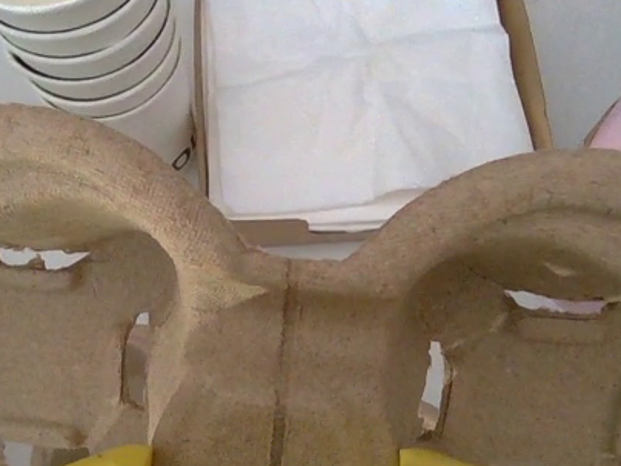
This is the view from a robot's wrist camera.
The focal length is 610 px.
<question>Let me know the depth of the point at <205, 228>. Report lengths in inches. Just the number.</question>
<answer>3.3</answer>
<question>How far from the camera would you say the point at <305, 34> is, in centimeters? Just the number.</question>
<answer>40.6</answer>
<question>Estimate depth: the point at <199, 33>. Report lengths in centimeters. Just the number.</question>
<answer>40.2</answer>
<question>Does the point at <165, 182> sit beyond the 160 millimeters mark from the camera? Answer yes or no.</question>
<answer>no</answer>
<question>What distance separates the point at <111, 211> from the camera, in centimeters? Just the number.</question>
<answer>8.7</answer>
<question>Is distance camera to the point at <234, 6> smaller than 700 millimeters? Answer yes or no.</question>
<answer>yes</answer>
